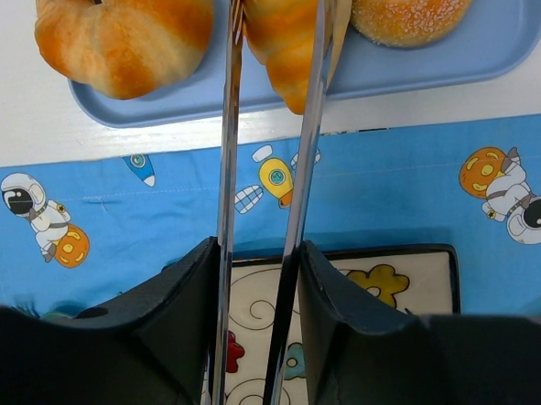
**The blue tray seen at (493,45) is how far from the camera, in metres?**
Depth: 0.227 metres.

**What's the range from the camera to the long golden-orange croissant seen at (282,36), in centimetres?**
18.7 centimetres or so.

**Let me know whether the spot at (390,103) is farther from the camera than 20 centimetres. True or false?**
True

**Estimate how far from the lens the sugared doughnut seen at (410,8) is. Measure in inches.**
About 7.8 inches.

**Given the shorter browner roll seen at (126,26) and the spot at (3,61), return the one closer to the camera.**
the shorter browner roll seen at (126,26)

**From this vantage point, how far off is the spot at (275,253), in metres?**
About 0.265 metres from the camera.

